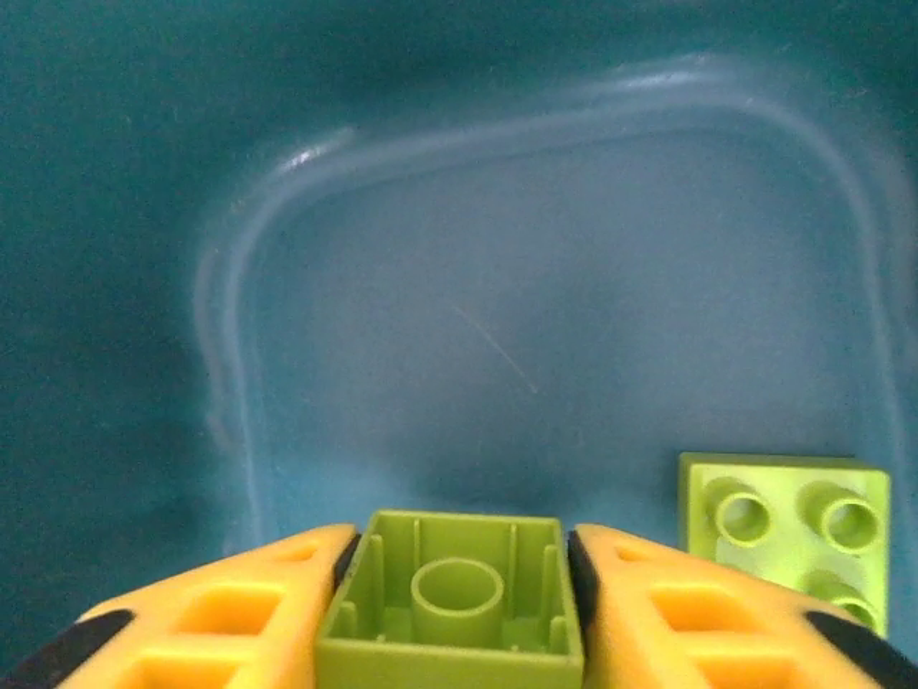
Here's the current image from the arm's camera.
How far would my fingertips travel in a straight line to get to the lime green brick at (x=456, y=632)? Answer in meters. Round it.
0.02
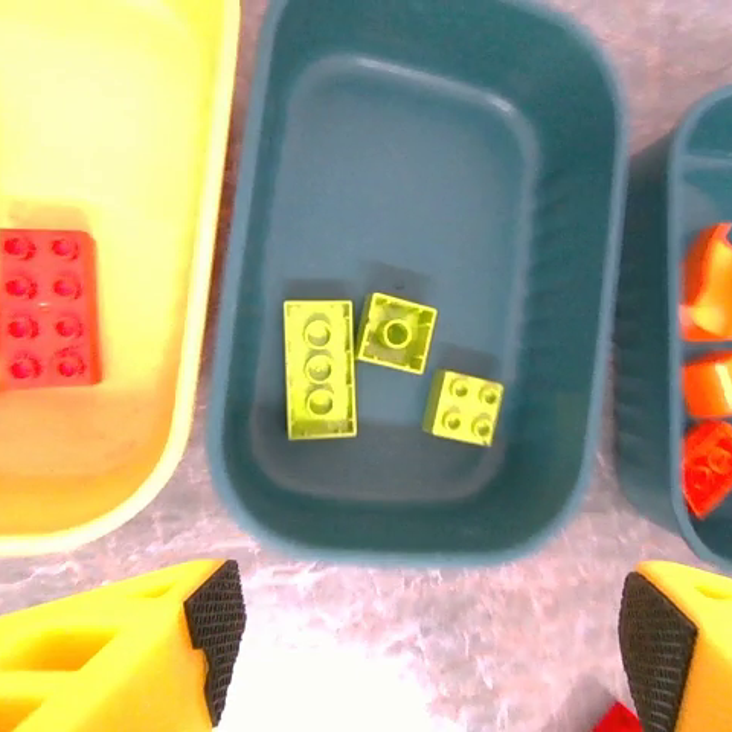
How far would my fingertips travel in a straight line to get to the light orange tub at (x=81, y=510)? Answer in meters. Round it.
0.19
